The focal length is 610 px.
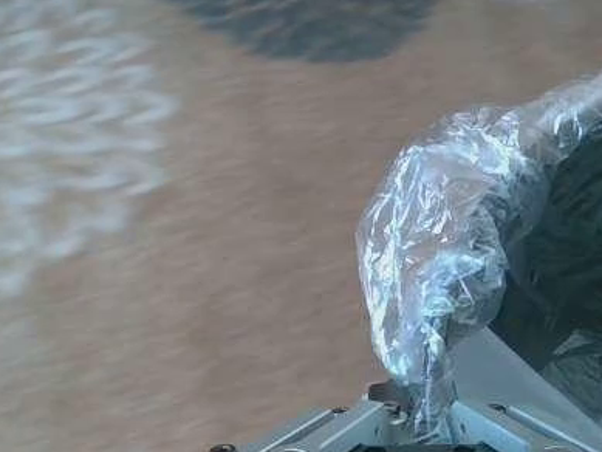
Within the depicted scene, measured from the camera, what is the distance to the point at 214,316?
534 millimetres

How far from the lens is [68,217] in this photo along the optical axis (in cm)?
57.3

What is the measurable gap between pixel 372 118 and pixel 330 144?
0.067 m

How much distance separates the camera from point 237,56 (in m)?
0.719

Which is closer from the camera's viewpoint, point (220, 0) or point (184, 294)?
point (184, 294)

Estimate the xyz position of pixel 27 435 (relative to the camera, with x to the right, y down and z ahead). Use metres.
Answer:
(-0.199, 0.154, 0.464)

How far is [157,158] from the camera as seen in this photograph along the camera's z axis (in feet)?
2.044

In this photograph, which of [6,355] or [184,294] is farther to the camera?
[184,294]

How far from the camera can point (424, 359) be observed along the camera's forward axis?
0.161 meters

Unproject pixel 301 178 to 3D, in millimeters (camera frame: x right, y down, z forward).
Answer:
(1, -48, 631)

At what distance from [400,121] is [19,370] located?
0.451m

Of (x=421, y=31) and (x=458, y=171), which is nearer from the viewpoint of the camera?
(x=458, y=171)

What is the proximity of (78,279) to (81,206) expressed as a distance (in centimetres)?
7.6

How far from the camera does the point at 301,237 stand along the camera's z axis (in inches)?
23.22

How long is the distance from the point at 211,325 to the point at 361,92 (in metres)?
0.337

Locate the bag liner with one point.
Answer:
(441, 245)

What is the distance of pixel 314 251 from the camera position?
58.3cm

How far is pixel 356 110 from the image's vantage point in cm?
69.5
